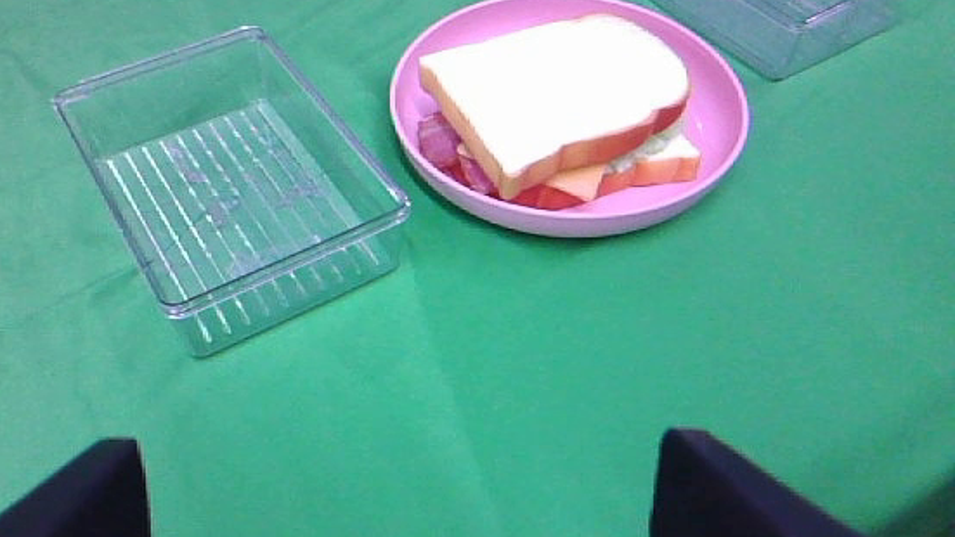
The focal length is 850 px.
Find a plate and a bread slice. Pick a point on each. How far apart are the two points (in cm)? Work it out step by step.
Plate: at (718, 116), depth ≈ 51.8 cm
Bread slice: at (545, 99), depth ≈ 49.3 cm
Gap across the image ≈ 10.9 cm
Depth gap = 51.8 − 49.3 = 2.5 cm
Straight-line distance = √(gap across the image² + depth gap²) = √(10.9² + 2.5²) = 11.2 cm
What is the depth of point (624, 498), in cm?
38.0
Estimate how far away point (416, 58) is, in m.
0.548
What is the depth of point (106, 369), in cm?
43.0
